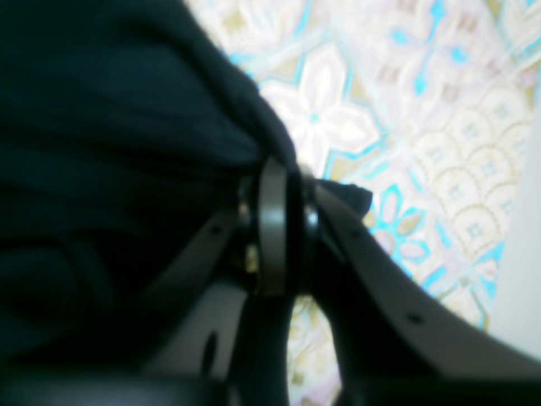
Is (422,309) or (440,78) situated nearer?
(422,309)

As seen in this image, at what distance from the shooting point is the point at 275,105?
7.43 inches

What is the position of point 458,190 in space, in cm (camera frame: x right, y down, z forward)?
(12.5, -0.8, 20.0)

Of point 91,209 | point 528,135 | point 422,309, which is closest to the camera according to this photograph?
point 422,309

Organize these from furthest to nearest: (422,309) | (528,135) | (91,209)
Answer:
(528,135), (91,209), (422,309)

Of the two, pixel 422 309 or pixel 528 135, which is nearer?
pixel 422 309

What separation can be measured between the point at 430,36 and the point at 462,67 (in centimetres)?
3.0

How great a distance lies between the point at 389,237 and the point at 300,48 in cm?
13.1

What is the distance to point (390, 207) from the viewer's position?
194 mm

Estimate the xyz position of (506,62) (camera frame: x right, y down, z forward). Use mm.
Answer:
(165, -98, 207)

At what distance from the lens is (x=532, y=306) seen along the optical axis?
0.675 feet

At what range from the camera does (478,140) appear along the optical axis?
7.97 inches

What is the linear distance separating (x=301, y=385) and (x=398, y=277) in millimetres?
155

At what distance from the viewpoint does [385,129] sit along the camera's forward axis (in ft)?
0.64

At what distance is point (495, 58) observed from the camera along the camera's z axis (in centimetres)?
20.6

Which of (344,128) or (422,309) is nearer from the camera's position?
(422,309)

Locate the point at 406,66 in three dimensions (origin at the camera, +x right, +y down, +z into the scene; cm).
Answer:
(8.9, -8.9, 19.8)

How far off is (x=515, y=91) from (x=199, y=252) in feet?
0.81

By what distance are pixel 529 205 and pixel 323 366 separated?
179 mm

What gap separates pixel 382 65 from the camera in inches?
7.72

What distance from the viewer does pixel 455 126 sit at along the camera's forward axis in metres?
0.20

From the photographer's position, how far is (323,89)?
192 mm

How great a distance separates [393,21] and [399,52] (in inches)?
0.79
